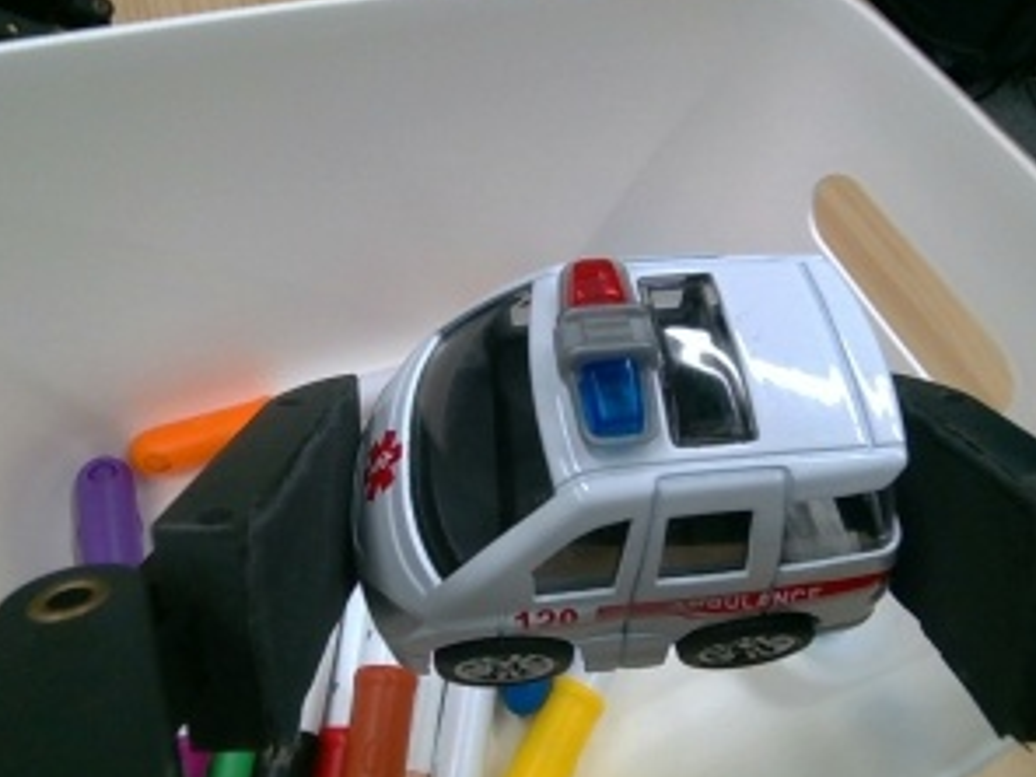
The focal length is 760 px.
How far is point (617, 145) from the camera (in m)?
0.236
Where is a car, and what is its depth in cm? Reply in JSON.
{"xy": [635, 442], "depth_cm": 7.5}
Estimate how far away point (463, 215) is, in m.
0.228
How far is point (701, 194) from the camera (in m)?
0.252
